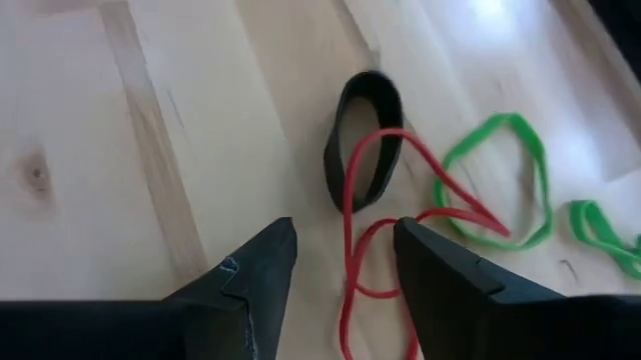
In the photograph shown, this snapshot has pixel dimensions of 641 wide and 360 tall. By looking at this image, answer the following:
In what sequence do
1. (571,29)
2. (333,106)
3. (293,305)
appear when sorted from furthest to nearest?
1. (571,29)
2. (333,106)
3. (293,305)

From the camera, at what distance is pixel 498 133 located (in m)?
0.148

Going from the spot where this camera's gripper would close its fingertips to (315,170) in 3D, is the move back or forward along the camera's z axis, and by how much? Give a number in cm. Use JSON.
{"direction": "forward", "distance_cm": 2.3}

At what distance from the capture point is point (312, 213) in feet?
0.419

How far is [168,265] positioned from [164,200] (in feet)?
0.078

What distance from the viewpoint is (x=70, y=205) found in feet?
0.382

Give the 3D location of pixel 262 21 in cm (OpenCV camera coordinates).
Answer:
(-2.5, -7.1, 14.7)

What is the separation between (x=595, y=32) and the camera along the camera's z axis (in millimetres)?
172

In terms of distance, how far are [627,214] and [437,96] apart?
102 millimetres

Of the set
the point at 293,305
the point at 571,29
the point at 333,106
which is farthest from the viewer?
the point at 571,29

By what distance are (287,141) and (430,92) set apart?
70 mm

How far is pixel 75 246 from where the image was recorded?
0.113m

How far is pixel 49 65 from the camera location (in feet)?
0.421

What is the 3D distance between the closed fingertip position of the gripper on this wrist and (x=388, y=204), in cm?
3.0

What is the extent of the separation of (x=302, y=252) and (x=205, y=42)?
0.323 ft

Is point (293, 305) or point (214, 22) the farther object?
point (214, 22)

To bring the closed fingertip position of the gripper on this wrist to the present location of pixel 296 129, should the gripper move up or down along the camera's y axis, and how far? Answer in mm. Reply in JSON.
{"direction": "up", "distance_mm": 38}

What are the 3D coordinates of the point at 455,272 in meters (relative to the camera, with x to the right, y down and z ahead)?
(0.029, 0.020, 0.069)

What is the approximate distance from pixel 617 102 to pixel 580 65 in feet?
0.084

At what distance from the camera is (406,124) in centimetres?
14.3

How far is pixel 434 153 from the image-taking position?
141 millimetres

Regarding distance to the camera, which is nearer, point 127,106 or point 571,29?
point 127,106

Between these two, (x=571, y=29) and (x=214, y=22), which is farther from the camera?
(x=571, y=29)

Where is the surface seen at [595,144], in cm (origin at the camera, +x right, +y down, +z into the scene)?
(13.2, -1.6, 15.4)

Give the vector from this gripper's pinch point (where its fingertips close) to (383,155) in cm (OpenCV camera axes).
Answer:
(1.5, -2.7, 1.9)

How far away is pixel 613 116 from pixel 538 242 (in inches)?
3.33

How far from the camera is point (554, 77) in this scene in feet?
0.528
